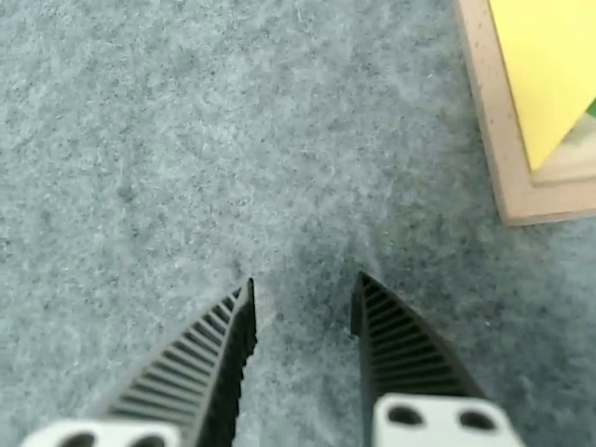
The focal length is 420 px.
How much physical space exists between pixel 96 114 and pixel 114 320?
0.282ft

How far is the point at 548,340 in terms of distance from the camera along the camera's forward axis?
141 mm

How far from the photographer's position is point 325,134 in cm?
16.0

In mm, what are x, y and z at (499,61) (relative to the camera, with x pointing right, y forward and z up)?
(74, 149, 55)

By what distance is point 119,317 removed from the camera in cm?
16.7

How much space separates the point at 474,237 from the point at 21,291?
17.8cm

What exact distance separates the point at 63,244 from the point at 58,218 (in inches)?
0.44

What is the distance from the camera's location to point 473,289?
5.79 inches

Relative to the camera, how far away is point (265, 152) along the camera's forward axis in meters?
0.163

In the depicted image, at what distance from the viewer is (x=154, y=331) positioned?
0.536 feet

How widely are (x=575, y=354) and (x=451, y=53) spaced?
0.113m

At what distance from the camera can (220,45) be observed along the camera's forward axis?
0.566 ft

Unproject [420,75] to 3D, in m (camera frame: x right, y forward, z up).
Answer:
(0.049, 0.158, 0.053)

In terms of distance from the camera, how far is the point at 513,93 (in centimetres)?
14.7

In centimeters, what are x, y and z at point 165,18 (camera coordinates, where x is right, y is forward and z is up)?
(-5.2, 18.0, 8.5)

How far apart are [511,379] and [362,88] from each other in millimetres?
114

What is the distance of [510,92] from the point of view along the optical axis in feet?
0.481

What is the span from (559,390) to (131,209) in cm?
16.7
